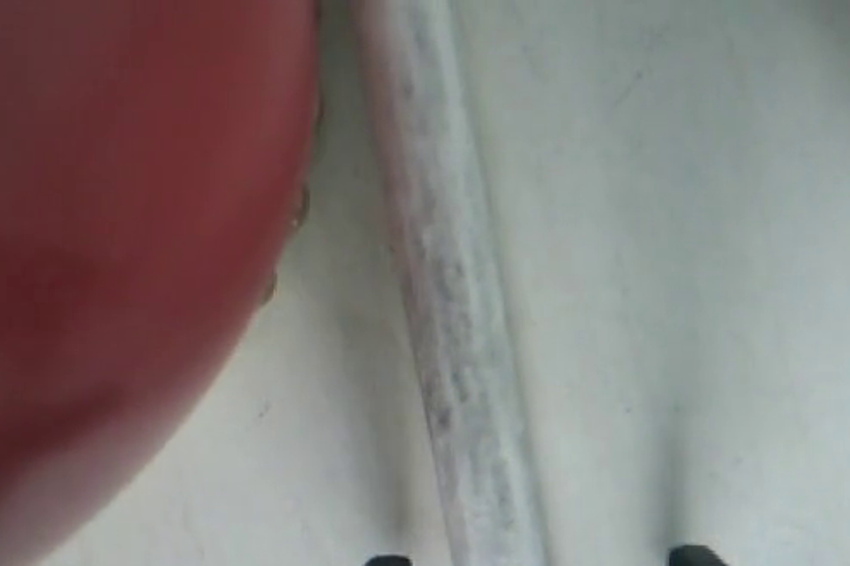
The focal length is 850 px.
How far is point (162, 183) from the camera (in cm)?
7.0
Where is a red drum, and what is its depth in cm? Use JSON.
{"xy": [119, 226], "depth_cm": 6.7}
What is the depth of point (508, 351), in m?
0.12
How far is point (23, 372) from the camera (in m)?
0.06
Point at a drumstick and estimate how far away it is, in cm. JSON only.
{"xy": [470, 432], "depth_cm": 12.3}
